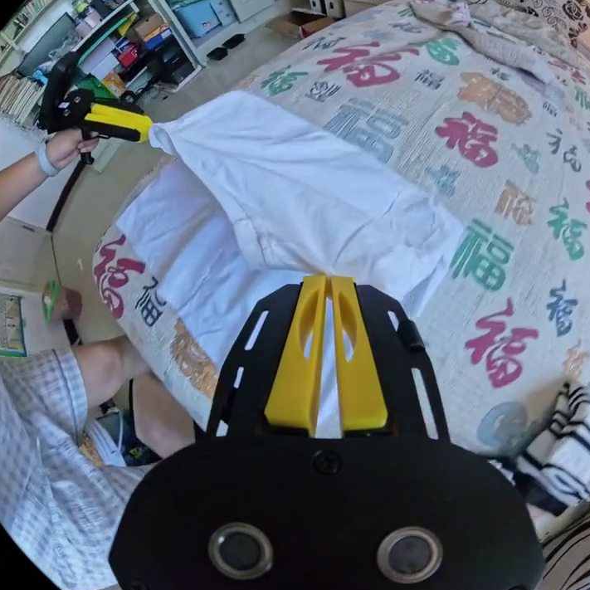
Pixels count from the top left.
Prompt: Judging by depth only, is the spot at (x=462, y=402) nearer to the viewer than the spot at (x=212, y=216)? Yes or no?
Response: Yes

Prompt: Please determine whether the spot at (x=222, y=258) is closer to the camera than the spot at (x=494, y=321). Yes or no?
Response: No

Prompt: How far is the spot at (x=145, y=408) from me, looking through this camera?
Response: 73 centimetres

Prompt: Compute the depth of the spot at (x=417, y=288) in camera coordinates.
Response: 30 centimetres

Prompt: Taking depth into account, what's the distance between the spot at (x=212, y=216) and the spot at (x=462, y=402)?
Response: 52 centimetres

